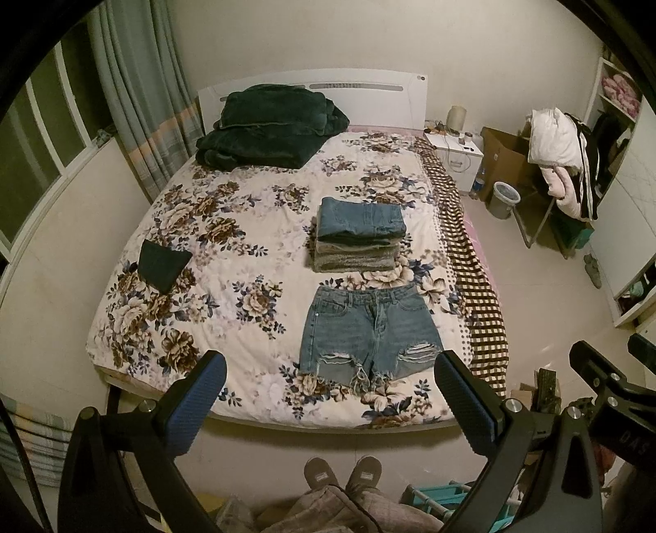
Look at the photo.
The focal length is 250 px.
Comparing the dark green blanket seen at (270, 125) with the floral bedspread seen at (229, 262), the nearer to the camera is the floral bedspread.
Comparing the surface at (416, 125) with the small dark folded cloth seen at (161, 266), the nearer to the camera is the small dark folded cloth seen at (161, 266).
Comparing the surface at (197, 187) with the surface at (494, 340), the nearer to the camera is the surface at (494, 340).
Comparing the surface at (335, 285) with the surface at (191, 245), the nearer to the camera is the surface at (335, 285).
As far as I can tell, the surface at (502, 98) is 136 cm from the camera.
Between the small dark folded cloth seen at (161, 266) and the dark green blanket seen at (270, 125), the distance is 106 cm.
The image puts the surface at (135, 221) at a depth of 131 cm.
